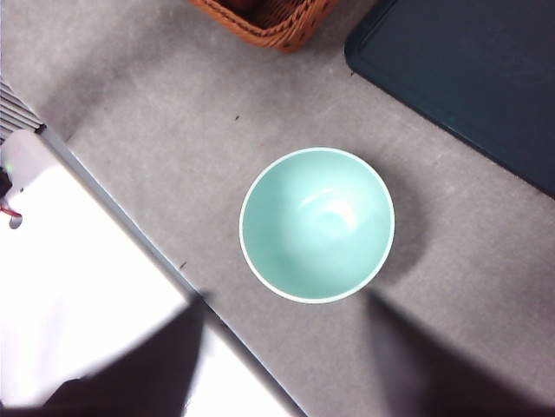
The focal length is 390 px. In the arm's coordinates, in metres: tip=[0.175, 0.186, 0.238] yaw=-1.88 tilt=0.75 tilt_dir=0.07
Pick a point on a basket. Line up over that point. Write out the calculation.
Basket: at (280, 25)
Where the gripper would land: (370, 323)
Gap right in the image: about -0.052 m
Gap up in the image: about 0.242 m
Image right, in the arm's axes = (cos(yaw), sin(yaw)) = (cos(-1.88), sin(-1.88)) = (-0.304, -0.953)
Image up, in the arm's axes = (-sin(yaw), cos(yaw)) = (0.953, -0.304)
Move = gap right * image right + gap up * image up = -0.052 * (-0.304, -0.953) + 0.242 * (0.953, -0.304) = (0.246, -0.024) m
Target = tip + move = (0.175, 0.186) + (0.246, -0.024) = (0.421, 0.162) m
Distance to move = sqrt(0.246^2 + (-0.024)^2) = 0.247 m
Lined up before moving (within 0.02 m)? 0.247 >= 0.02, so no
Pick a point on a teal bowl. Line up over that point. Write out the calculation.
Teal bowl: at (316, 221)
Where the gripper would land: (370, 323)
Gap right in the image: about -0.040 m
Gap up in the image: about 0.086 m
Image right, in the arm's axes = (cos(yaw), sin(yaw)) = (cos(-1.88), sin(-1.88)) = (-0.304, -0.953)
Image up, in the arm's axes = (-sin(yaw), cos(yaw)) = (0.953, -0.304)
Move = gap right * image right + gap up * image up = -0.040 * (-0.304, -0.953) + 0.086 * (0.953, -0.304) = (0.094, 0.012) m
Target = tip + move = (0.175, 0.186) + (0.094, 0.012) = (0.269, 0.198) m
Distance to move = sqrt(0.094^2 + 0.012^2) = 0.095 m
Lined up before moving (within 0.02 m)? 0.095 >= 0.02, so no
